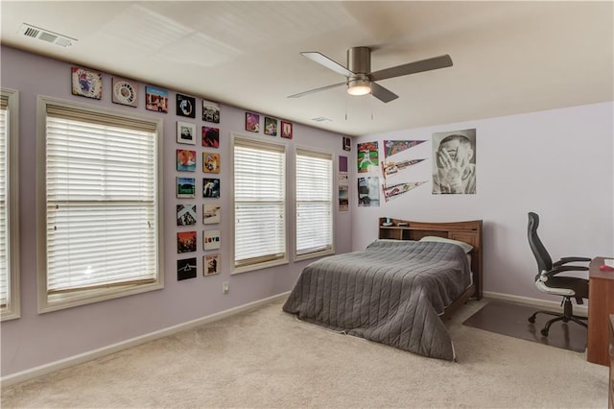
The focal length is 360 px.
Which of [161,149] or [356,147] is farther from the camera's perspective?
[356,147]

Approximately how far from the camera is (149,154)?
3.29m

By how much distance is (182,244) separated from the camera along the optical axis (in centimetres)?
350

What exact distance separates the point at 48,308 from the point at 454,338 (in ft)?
10.9

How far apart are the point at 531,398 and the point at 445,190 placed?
120 inches

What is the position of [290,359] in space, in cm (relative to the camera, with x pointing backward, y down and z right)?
(-286, 124, -13)

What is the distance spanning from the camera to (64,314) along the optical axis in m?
2.74

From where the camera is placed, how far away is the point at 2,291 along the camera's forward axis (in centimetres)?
248

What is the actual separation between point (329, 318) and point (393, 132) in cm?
308

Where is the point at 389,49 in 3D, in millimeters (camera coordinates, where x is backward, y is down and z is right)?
(-2477, -1071, 574)

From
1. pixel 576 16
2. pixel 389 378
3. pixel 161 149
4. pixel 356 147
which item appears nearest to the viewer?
pixel 576 16

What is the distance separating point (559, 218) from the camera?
410 centimetres

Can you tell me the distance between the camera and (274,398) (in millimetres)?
2299

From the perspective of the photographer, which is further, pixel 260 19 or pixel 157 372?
pixel 157 372

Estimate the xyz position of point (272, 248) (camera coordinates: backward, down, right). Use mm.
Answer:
(-4531, 552, -431)

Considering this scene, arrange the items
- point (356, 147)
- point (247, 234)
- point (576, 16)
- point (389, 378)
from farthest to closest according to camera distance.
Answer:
1. point (356, 147)
2. point (247, 234)
3. point (389, 378)
4. point (576, 16)

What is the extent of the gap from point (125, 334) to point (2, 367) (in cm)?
82

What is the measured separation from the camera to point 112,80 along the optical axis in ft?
9.86

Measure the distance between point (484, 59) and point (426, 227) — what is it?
2729mm

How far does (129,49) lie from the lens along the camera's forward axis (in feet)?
8.20

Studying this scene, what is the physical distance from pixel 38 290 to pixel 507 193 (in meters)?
4.87

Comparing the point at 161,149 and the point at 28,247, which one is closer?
the point at 28,247

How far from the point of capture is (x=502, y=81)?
3135 millimetres
